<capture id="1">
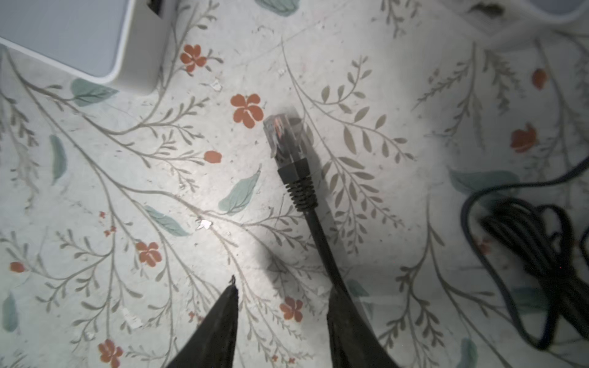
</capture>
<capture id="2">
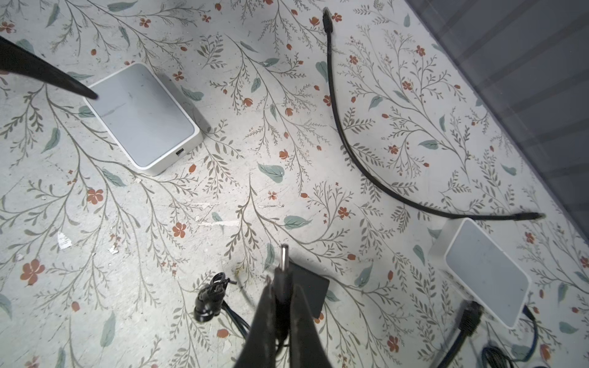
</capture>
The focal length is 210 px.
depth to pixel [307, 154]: 10.1 inches
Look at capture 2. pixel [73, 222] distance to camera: 7.8 inches
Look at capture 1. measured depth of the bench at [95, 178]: 4.6 inches
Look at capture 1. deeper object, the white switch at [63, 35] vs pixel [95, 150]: pixel [95, 150]
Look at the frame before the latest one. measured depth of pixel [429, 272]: 4.2 inches
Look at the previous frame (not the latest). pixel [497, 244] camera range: 4.0 inches
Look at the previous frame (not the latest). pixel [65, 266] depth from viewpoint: 5.0 inches
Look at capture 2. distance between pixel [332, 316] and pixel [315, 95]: 9.8 inches
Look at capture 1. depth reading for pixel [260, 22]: 3.9 inches
